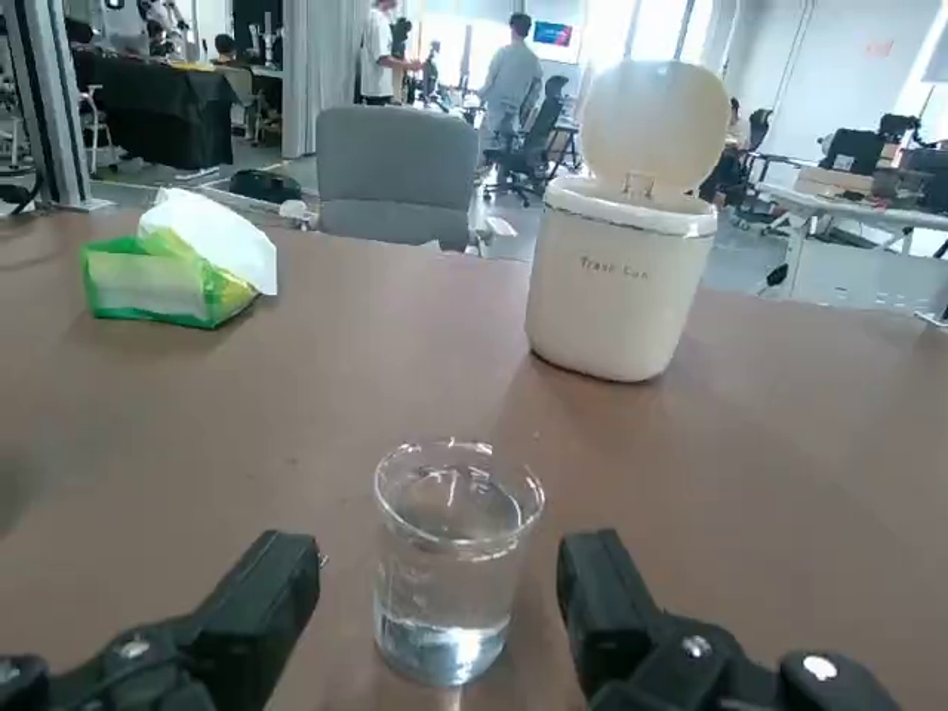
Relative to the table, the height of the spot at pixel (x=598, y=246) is 11 centimetres.
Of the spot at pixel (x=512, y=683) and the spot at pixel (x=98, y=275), the spot at pixel (x=512, y=683) is lower.
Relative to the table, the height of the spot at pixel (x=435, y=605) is 4 centimetres.
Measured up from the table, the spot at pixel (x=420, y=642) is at 2 centimetres.
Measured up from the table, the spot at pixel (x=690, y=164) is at 16 centimetres.
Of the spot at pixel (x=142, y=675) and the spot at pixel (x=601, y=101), the spot at pixel (x=601, y=101) is higher.
